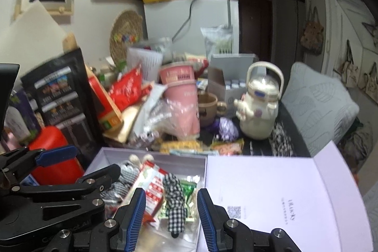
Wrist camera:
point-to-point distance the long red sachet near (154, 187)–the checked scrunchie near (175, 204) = 6.1 centimetres
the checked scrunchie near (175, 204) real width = 3.1 centimetres
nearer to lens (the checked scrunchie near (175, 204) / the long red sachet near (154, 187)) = the checked scrunchie
